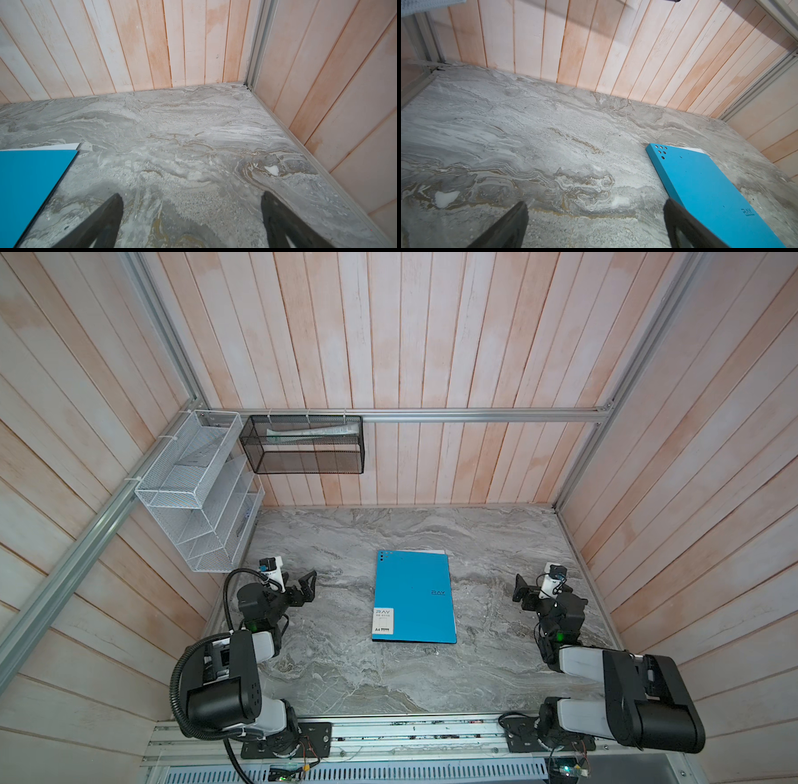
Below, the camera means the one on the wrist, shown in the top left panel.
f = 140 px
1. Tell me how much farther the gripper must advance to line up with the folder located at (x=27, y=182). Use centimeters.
10.4 centimeters.
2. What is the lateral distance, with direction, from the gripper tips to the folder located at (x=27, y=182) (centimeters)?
26.7 centimeters to the left.
